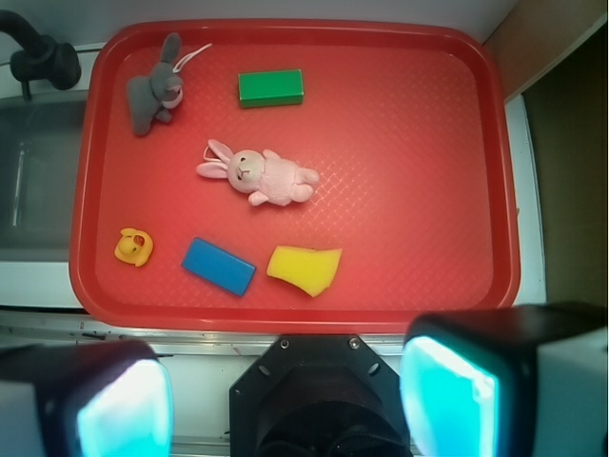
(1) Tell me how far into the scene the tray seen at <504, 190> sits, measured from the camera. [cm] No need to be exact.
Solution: 29
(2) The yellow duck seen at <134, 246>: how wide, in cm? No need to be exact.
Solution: 3
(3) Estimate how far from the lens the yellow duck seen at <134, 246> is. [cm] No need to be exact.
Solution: 28
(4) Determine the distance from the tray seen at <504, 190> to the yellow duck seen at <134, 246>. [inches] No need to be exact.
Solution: 14
